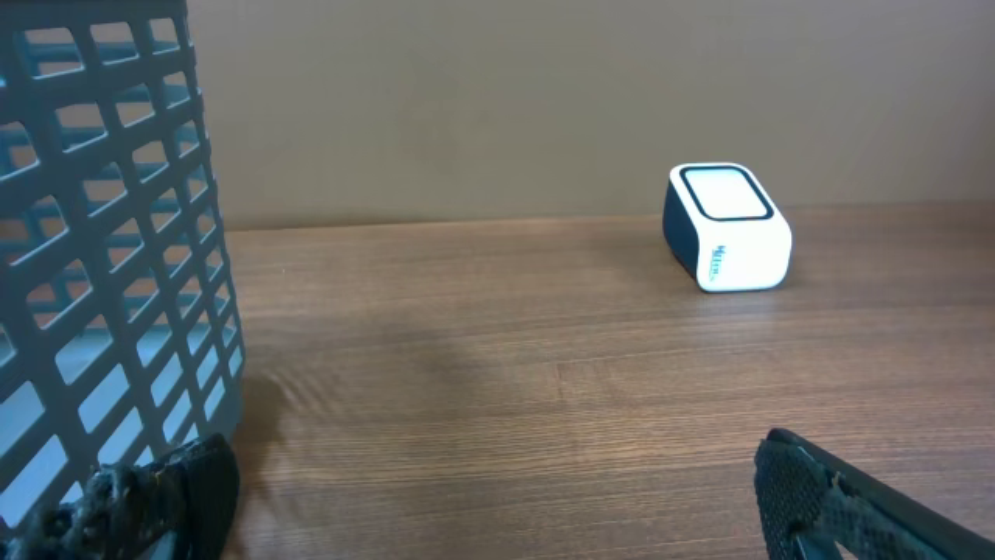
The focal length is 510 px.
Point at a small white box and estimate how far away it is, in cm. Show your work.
Location: (726, 232)
Edges: (663, 227), (789, 227)
Apparent size = 789 - 663 = 126 px
Actual size ≈ 12.1 cm
Distance from the camera = focal length × actual size / apparent size = 510 × 12.1 / 126 = 49.0 cm
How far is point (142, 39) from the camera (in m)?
0.215
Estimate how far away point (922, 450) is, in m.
0.309
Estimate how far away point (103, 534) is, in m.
0.065
